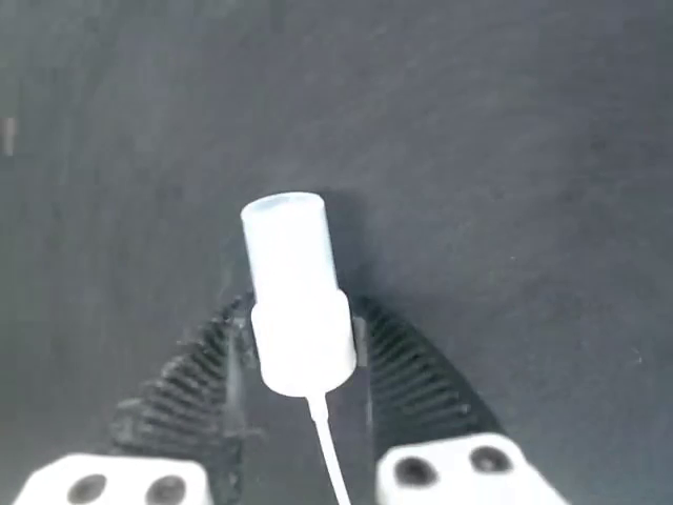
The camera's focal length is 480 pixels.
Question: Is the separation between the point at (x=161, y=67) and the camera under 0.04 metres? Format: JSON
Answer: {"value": false}

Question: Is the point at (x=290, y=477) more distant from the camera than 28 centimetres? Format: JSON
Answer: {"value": false}

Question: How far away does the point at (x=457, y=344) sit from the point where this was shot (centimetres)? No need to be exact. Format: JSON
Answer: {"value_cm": 14}

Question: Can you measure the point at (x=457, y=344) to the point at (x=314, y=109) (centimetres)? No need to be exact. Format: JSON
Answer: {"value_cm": 8}

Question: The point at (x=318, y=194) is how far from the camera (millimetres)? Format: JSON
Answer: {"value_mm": 116}

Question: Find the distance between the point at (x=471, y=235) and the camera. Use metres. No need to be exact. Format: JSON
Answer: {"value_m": 0.13}

